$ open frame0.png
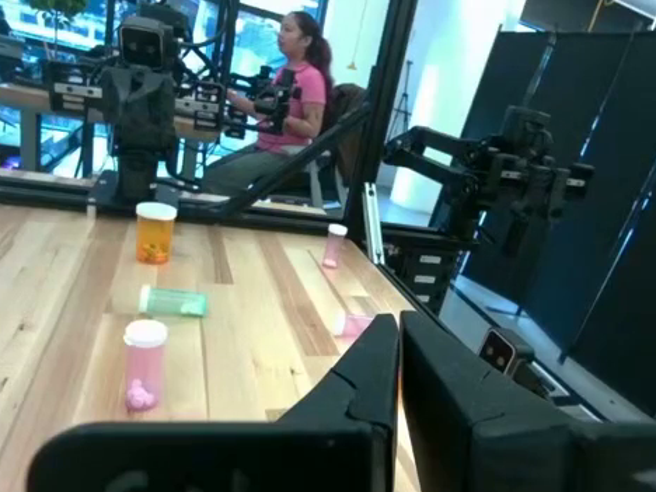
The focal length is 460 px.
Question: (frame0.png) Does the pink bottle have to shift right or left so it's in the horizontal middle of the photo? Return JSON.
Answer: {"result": "right"}

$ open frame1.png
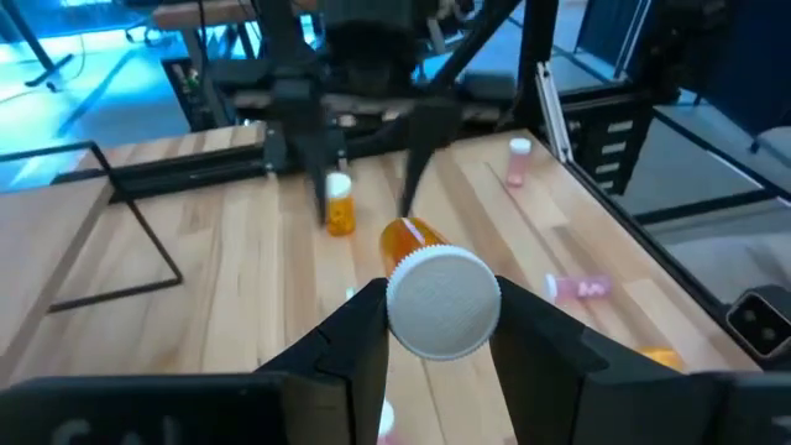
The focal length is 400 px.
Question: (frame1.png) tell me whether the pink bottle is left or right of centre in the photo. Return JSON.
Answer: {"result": "right"}

